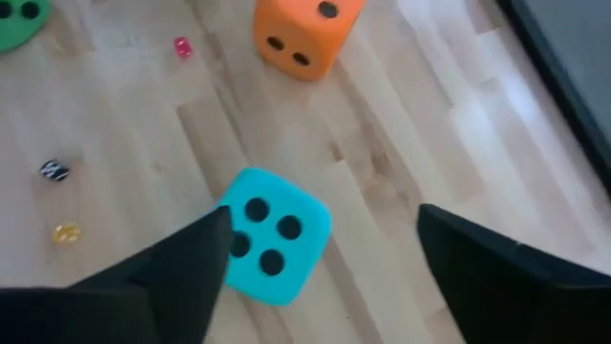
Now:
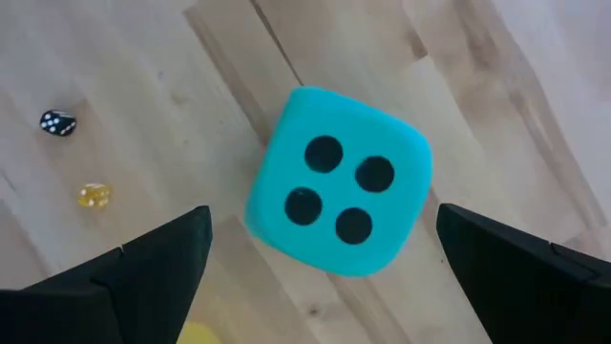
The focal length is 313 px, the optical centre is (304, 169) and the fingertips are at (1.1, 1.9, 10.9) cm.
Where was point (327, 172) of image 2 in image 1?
[257, 222]
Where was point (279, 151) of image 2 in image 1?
[226, 204]
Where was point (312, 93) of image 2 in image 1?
[256, 171]
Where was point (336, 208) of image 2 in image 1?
[261, 248]
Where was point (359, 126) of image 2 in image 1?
[282, 194]
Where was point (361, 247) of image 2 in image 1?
[276, 278]
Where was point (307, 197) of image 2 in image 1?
[242, 237]
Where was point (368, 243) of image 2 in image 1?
[281, 275]
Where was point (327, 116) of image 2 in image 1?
[262, 185]
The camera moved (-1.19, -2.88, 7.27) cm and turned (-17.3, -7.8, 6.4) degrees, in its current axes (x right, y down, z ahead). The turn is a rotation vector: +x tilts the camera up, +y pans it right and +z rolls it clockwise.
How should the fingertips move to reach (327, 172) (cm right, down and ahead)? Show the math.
Match in image 1: (257, 222)
Lens distortion: small
With the camera's turn undone = (257, 222) rotated by (17.3, 7.8, -6.4) degrees = (301, 129)
Parallax in y = 129 - 172 = -43 px
Pixels from centre = 129 - 169 = -40 px
Depth = (focal length * move down - pixels from centre * move ahead) / parallax = (313 * (-2.88) - (-40) * 7.27) / (-43) = (-901.44 - (-290.8)) / (-43) = -610.64 / (-43) = 14.2 cm
Right of the camera = (x - centre x) * depth / focal length = (327 - 304) * 14.2 / 313 = 1.0 cm
Down from the camera = (y - centre y) * depth / focal length = (172 - 169) * 14.2 / 313 = 0.1 cm
From the fingertips = (right, down, depth) - fingertips = (1.0, 0.1, 14.2) - (1.1, 1.9, 10.9) = (-0.1, -1.8, 3.3) cm
Is that point where the fingertips would close? no
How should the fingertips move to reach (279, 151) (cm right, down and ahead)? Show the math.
Match in image 1: (226, 204)
Lens distortion: small
With the camera's turn undone = (226, 204) rotated by (17.3, 7.8, -6.4) degrees = (269, 115)
Parallax in y = 115 - 151 = -36 px
Pixels from centre = 115 - 169 = -54 px
Depth = (focal length * move down - pixels from centre * move ahead) / parallax = (313 * (-2.88) - (-54) * 7.27) / (-36) = (-901.44 - (-392.58)) / (-36) = -508.86 / (-36) = 14.1 cm
Right of the camera = (x - centre x) * depth / focal length = (279 - 304) * 14.1 / 313 = -1.1 cm
Down from the camera = (y - centre y) * depth / focal length = (151 - 169) * 14.1 / 313 = -0.8 cm
From the fingertips = (right, down, depth) - fingertips = (-1.1, -0.8, 14.1) - (1.1, 1.9, 10.9) = (-2.2, -2.7, 3.2) cm
Is that point where the fingertips would close? no
